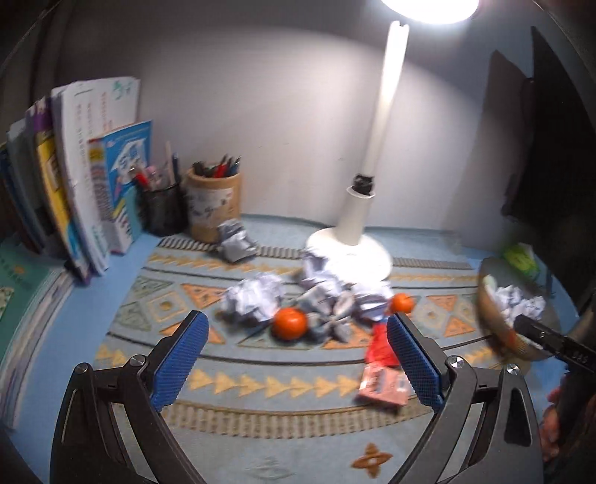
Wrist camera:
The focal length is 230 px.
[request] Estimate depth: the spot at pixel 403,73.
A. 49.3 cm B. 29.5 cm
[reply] B
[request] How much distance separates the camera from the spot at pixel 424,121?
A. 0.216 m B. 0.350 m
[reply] B
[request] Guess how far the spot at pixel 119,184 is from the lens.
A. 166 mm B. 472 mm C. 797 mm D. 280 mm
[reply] D
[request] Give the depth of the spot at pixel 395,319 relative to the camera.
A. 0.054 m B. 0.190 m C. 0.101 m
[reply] C
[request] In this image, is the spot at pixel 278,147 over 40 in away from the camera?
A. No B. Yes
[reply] A
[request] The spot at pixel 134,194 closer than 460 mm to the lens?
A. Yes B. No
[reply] A
